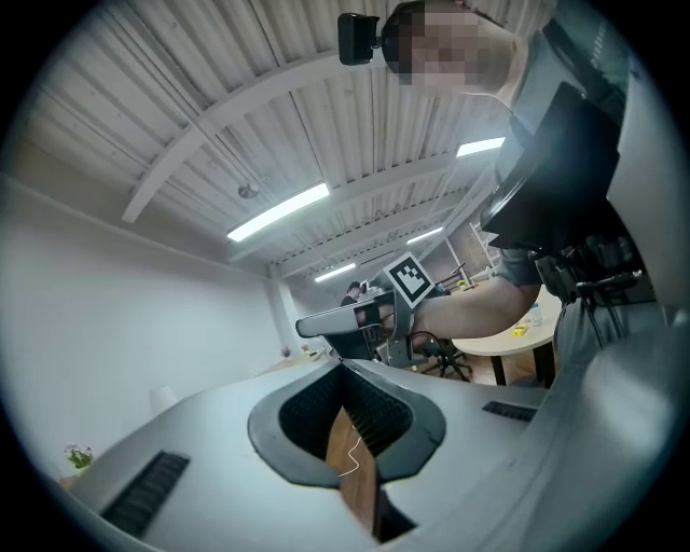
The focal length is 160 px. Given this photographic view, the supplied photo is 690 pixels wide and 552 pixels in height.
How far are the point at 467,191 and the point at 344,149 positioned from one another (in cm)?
335.3

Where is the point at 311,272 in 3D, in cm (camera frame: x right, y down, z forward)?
(-97.5, -1.5, 478.0)

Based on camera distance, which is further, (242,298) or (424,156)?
(242,298)

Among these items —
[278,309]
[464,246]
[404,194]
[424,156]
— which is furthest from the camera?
[464,246]

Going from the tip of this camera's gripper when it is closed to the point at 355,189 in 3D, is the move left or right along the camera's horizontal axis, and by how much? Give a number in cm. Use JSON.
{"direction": "right", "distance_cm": 15.1}

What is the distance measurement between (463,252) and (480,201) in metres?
1.792

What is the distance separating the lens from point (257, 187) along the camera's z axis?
1130 millimetres

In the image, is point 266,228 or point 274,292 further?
point 274,292

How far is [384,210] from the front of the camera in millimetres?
3176

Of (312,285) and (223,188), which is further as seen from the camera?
(312,285)

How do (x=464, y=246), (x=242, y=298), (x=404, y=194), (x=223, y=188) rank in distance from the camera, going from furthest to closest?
(x=464, y=246), (x=404, y=194), (x=242, y=298), (x=223, y=188)

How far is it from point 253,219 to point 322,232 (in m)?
1.889

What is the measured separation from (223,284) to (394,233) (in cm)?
393.0

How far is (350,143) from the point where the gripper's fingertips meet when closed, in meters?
2.037

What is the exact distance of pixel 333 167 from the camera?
5.798 ft

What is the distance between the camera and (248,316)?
2464 mm

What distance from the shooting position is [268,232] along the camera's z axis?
7.309ft

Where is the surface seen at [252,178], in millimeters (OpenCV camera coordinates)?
(-982, -1022, 1478)

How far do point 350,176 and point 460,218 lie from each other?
355.0cm

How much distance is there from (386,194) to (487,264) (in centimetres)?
335.1

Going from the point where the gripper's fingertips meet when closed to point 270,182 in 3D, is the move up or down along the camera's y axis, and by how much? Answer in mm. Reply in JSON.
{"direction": "up", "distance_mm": 1090}

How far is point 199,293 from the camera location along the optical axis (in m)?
1.686

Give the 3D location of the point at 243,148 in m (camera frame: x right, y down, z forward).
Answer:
(-0.919, -1.141, 1.125)

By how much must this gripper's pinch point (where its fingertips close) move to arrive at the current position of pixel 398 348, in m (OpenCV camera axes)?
(0.064, 0.047, 0.086)

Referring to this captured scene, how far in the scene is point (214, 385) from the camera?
1.355m

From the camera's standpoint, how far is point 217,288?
2012 mm

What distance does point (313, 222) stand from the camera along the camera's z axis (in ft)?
8.961
